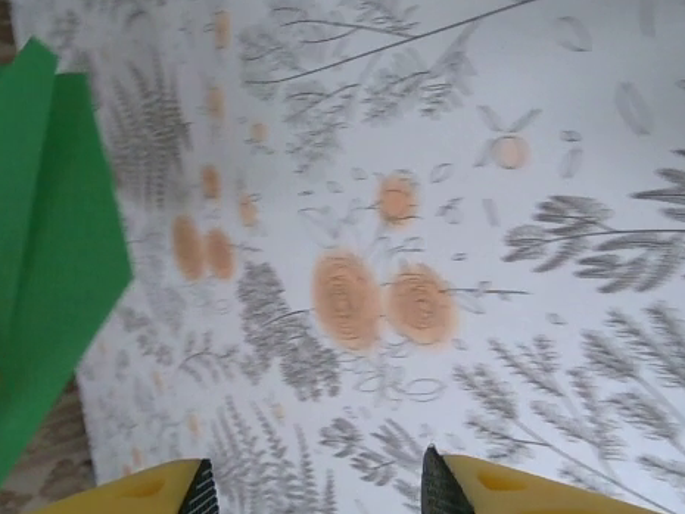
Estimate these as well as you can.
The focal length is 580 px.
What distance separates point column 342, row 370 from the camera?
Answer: 247 mm.
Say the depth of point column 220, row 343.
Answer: 336 mm.
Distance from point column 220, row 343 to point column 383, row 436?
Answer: 137 mm.
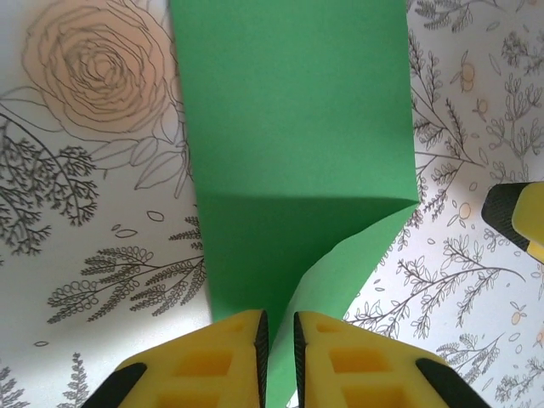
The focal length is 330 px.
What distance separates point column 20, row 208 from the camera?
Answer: 91 mm.
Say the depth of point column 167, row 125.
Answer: 106 mm.
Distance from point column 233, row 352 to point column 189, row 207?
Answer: 56 mm.
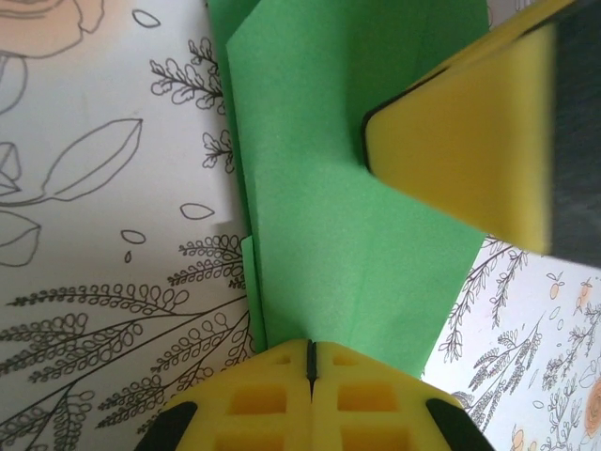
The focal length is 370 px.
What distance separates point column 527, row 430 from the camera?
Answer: 179 mm.
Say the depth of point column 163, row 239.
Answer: 73 mm.
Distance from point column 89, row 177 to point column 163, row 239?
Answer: 17 mm.
